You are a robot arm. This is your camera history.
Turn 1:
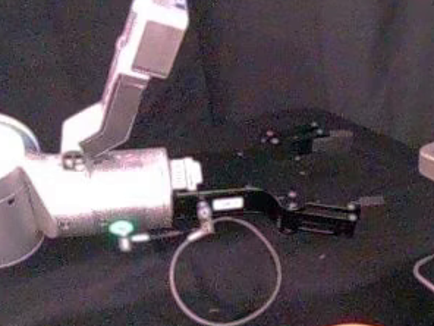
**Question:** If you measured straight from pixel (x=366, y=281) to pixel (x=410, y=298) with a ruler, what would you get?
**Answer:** Approx. 41 millimetres.

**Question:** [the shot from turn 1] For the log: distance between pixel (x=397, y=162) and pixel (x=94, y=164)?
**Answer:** Approx. 424 millimetres.

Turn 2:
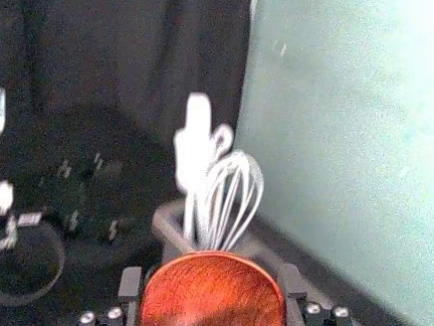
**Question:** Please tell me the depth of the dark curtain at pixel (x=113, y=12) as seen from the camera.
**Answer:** Approx. 775 millimetres.

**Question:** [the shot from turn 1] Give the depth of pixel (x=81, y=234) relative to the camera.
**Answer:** Approx. 404 millimetres.

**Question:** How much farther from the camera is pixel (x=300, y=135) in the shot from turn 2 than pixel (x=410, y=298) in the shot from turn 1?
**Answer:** 457 millimetres.

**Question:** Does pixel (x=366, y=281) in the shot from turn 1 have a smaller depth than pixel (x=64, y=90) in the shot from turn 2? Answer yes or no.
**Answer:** Yes.

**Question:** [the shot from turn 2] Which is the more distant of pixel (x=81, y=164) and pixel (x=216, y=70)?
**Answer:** Pixel (x=216, y=70).

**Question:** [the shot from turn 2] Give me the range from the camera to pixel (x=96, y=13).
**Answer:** Approx. 758 millimetres.

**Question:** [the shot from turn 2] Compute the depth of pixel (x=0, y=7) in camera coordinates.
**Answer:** Approx. 647 millimetres.

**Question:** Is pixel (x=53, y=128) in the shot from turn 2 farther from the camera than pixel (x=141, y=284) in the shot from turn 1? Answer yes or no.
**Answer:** Yes.

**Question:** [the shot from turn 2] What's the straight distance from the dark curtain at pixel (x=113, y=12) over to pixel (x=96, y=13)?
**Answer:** Approx. 36 millimetres.

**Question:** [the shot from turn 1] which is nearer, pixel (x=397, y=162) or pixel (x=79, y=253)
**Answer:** Pixel (x=79, y=253).

